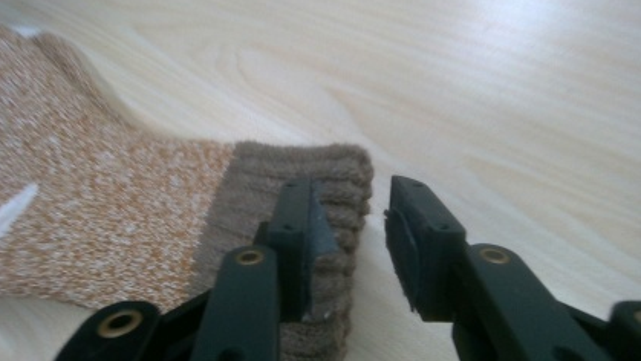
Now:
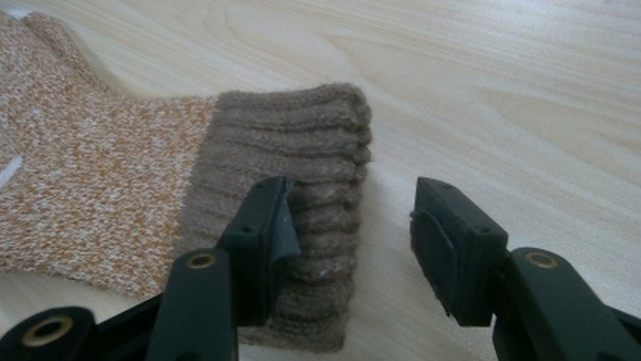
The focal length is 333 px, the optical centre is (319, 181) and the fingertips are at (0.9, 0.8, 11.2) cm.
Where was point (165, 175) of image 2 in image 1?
[182, 213]
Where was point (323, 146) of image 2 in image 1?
[333, 194]
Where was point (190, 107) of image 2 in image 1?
[208, 152]
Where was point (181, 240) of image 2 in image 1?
[197, 277]
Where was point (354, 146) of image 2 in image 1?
[358, 198]
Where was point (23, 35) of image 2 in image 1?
[35, 57]
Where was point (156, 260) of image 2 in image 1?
[172, 294]
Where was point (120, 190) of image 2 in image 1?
[136, 224]
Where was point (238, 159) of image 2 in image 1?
[253, 203]
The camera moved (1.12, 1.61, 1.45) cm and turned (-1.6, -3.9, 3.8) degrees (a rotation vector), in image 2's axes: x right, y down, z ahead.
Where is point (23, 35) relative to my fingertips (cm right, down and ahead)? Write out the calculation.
Match in image 1: (35, 57)
Lens distortion: small
Without the rotation = (35, 57) rotated by (1.6, 3.9, -3.8) degrees = (62, 71)
Parallax in x = 62 - 23 = 39 px
Pixels from centre = 62 - 319 = -257 px
Depth = (focal length × move right - pixels from centre × move ahead) / parallax = (333 × 1.12 - (-257) × 1.45) / 39 = (372.96 - (-372.65)) / 39 = 745.61 / 39 = 19.1 cm
Right of the camera = (x - centre x) × depth / focal length = (23 - 319) × 19.1 / 333 = -17.0 cm
Down from the camera = (y - centre y) × depth / focal length = (35 - 181) × 19.1 / 333 = -8.4 cm
From the fingertips = (right, down, depth) - fingertips = (-17.0, -8.4, 19.1) - (0.9, 0.8, 11.2) = (-17.9, -9.2, 7.9) cm
Would the fingertips close on that exact spot? no
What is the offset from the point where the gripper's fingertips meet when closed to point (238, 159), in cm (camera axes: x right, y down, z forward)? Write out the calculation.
Match in image 1: (253, 203)
Lens distortion: small
Without the rotation = (253, 203) rotated by (1.6, 3.9, -3.8) degrees = (278, 197)
Parallax in x = 278 - 238 = 40 px
Pixels from centre = 278 - 319 = -41 px
Depth = (focal length × move right - pixels from centre × move ahead) / parallax = (333 × 1.12 - (-41) × 1.45) / 40 = (372.96 - (-59.45)) / 40 = 432.41 / 40 = 10.8 cm
Right of the camera = (x - centre x) × depth / focal length = (238 - 319) × 10.8 / 333 = -2.6 cm
Down from the camera = (y - centre y) × depth / focal length = (159 - 181) × 10.8 / 333 = -0.7 cm
From the fingertips = (right, down, depth) - fingertips = (-2.6, -0.7, 10.8) - (0.9, 0.8, 11.2) = (-3.5, -1.5, -0.4) cm
Would the fingertips close on that exact spot? maybe
